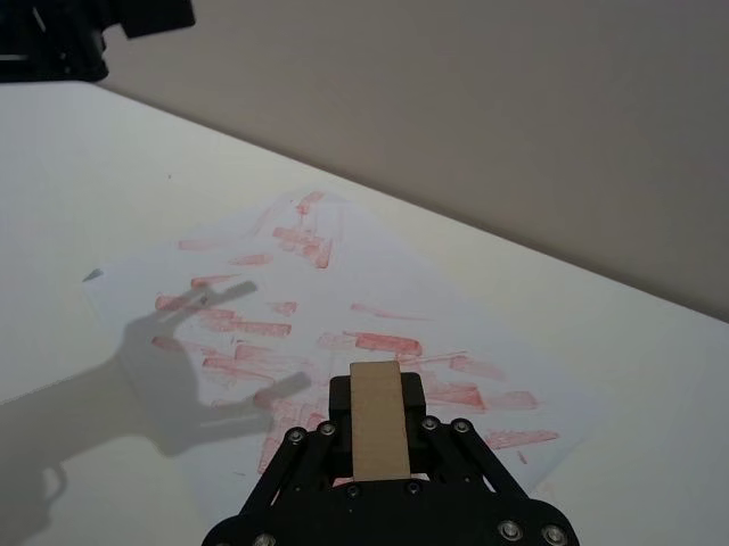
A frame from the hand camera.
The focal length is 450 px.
<question>Can you tell me which is farther away, the stamp seen at (379, 420) or pixel (473, 137)?</question>
<answer>pixel (473, 137)</answer>
<question>Looking at this photo, what's the depth of pixel (440, 262)? Round it.</question>
<answer>35 cm</answer>
<question>Which is further off, pixel (488, 201) or pixel (701, 448)?</question>
<answer>pixel (488, 201)</answer>
<question>Looking at this photo, is pixel (236, 22) or pixel (93, 233) farther from where the picture was taken?</question>
<answer>pixel (236, 22)</answer>
